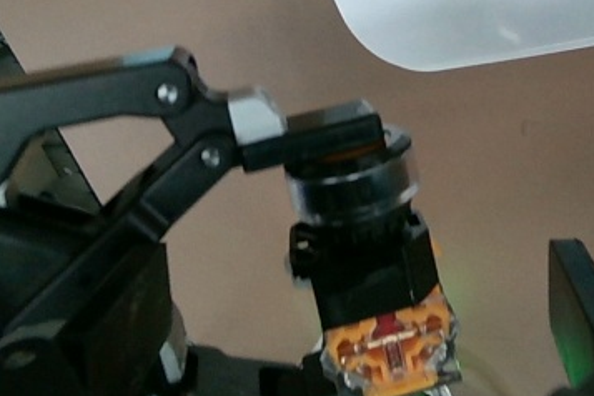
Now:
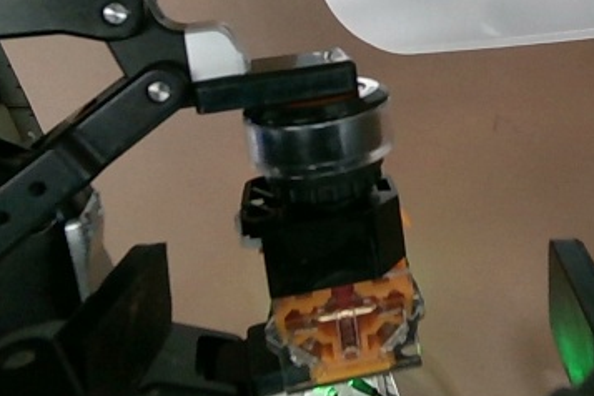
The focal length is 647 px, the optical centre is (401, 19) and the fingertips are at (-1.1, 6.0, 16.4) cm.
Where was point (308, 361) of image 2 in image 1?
[361, 384]
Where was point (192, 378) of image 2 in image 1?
out of view
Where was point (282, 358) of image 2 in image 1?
[337, 383]
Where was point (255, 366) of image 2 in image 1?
[313, 392]
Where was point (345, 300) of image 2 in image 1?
[388, 326]
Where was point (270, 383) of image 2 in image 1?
out of view
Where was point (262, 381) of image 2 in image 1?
out of view
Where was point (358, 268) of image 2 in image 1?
[397, 297]
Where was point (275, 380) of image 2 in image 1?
out of view
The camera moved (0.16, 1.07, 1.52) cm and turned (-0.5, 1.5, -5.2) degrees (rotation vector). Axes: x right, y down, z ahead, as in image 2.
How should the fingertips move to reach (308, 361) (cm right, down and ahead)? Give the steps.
In image 1: (361, 384)
Lens distortion: small
Corrected for the turn = (361, 384) rotated by (0.5, -1.5, 5.2) degrees = (312, 372)
Disparity in y = 372 - 361 = 11 px
Pixels from centre = 372 - 19 = 353 px
Depth = (focal length × move down - pixels from centre × move ahead) / disparity = (647 × 1.07 - 353 × 1.52) / 11 = (692.29 - 536.56) / 11 = 155.73 / 11 = 14.2 cm
Right of the camera = (x - centre x) × depth / focal length = (308 - 401) × 14.2 / 647 = -2.0 cm
Down from the camera = (y - centre y) × depth / focal length = (361 - 19) × 14.2 / 647 = 7.5 cm
Offset = (right, down, depth) - fingertips = (-2.0, 7.5, 14.2) - (-1.1, 6.0, 16.4) = (-0.9, 1.5, -2.2) cm
Between the fingers? maybe
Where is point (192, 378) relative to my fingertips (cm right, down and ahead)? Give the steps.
In image 1: out of view, so can't triangulate
Depth ≈ 16.8 cm
Right of the camera ≈ -5.5 cm
Down from the camera ≈ 9.5 cm
Offset = (right, down, depth) - fingertips = (-5.5, 9.5, 16.8) - (-1.1, 6.0, 16.4) = (-4.4, 3.5, 0.4) cm
Between the fingers? no
